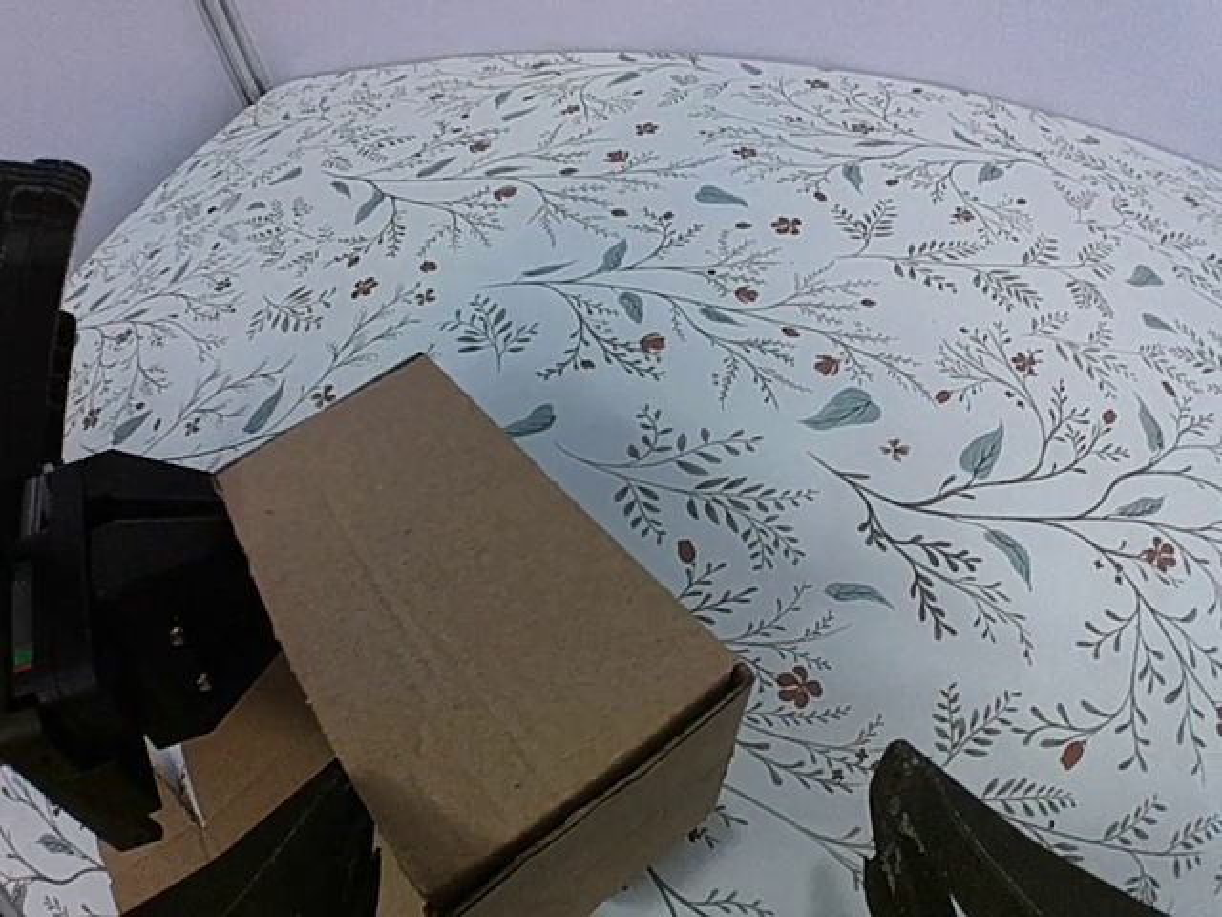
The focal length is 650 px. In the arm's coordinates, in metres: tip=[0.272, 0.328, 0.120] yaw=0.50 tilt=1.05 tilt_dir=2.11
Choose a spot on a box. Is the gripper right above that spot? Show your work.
Box: at (527, 715)
Spot straight below the gripper: (621, 790)
Error right in the picture ≈ -0.013 m
Error up in the picture ≈ 0.010 m
Picture right, in the arm's axes = (cos(yaw), sin(yaw)) = (cos(0.50), sin(0.50)) = (0.878, 0.479)
Picture up, in the arm's axes = (-sin(yaw), cos(yaw)) = (-0.479, 0.878)
Move = error right * picture right + error up * picture up = -0.013 * (0.878, 0.479) + 0.010 * (-0.479, 0.878) = (-0.016, 0.003) m
New position = tip + move = (0.272, 0.328) + (-0.016, 0.003) = (0.256, 0.331) m
Distance to move = sqrt((-0.016)^2 + 0.003^2) = 0.016 m
Lined up (within 0.02 m)? 0.016 < 0.02, so yes
